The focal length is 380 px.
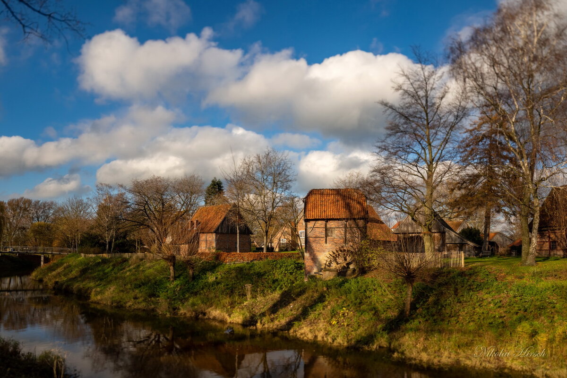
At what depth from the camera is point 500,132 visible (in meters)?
20.1

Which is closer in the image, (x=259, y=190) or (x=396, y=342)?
(x=396, y=342)

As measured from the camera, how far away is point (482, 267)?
65.1 ft

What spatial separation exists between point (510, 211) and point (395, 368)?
717 inches

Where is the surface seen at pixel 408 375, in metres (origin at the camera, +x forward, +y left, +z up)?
(12.84, -4.19, -6.22)

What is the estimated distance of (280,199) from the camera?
121ft

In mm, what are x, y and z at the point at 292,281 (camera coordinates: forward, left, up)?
(24688, -591, -5958)

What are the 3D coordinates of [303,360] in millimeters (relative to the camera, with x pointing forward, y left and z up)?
(14836, -756, -6623)

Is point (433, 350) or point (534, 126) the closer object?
point (433, 350)

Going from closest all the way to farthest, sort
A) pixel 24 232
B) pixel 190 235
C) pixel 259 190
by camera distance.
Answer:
pixel 190 235 → pixel 259 190 → pixel 24 232

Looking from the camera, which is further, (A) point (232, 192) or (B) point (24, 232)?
(B) point (24, 232)

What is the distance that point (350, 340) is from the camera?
16516 mm

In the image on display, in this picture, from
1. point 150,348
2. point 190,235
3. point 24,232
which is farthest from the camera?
point 24,232

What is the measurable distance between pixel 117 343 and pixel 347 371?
33.8 ft

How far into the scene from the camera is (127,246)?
55156 mm

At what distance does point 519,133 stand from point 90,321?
25197 mm

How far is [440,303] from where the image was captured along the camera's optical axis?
17.0m

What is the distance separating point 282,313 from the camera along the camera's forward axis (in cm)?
2038

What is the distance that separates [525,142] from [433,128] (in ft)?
16.3

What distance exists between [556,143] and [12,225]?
7968cm

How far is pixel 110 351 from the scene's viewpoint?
51.8 feet

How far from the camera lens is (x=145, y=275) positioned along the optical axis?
30.6 m

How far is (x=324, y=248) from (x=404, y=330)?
34.7ft
